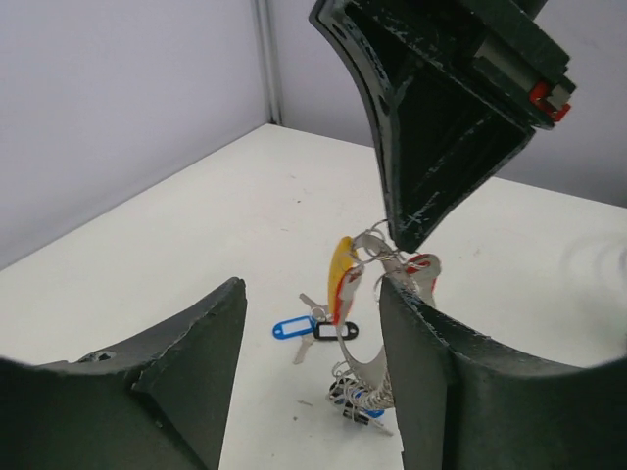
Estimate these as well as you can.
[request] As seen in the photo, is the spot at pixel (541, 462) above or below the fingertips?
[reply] The spot at pixel (541, 462) appears below the fingertips in the photo.
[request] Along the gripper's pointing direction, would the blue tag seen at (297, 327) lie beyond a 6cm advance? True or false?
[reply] True
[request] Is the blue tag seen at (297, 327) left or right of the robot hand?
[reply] That's left.
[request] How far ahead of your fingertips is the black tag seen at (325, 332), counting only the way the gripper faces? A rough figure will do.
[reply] Something like 10cm.
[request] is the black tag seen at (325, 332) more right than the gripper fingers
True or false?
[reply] True
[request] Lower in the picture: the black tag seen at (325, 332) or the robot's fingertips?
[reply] The black tag seen at (325, 332) is lower in the picture.
